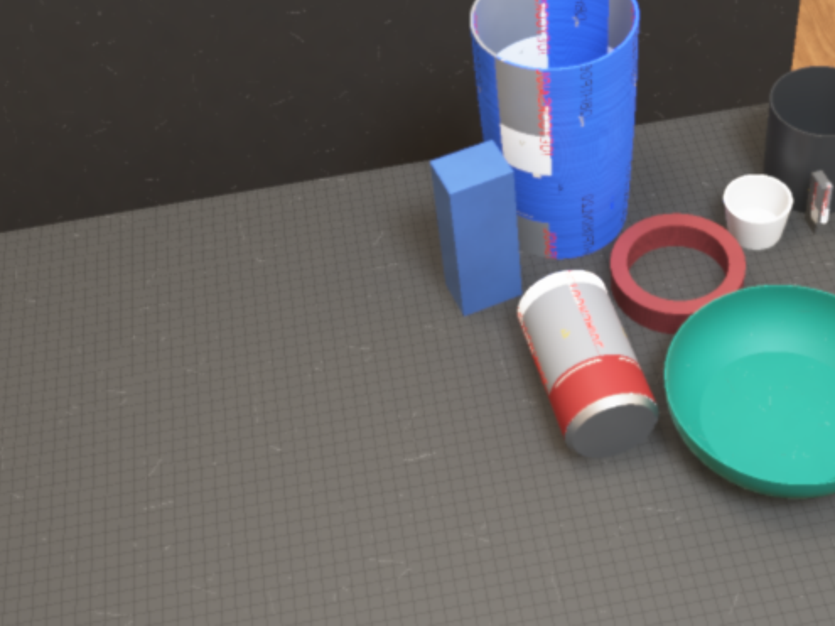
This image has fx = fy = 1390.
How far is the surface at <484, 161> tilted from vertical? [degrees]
90 deg
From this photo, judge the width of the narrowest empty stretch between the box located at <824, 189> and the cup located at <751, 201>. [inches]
0.6 inches
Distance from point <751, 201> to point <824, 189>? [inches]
2.7 inches
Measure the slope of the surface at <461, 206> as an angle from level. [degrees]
90 deg
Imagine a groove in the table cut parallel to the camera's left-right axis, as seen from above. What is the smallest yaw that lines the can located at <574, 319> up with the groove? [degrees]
77 deg
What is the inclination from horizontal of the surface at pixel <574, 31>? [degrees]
89 deg
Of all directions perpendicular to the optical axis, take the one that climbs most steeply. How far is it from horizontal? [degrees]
40 deg
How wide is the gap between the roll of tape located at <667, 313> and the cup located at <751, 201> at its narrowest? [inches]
0.4 inches
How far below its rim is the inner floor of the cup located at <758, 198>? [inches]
1.2 inches
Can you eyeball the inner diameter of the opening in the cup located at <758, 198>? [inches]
1.9 inches
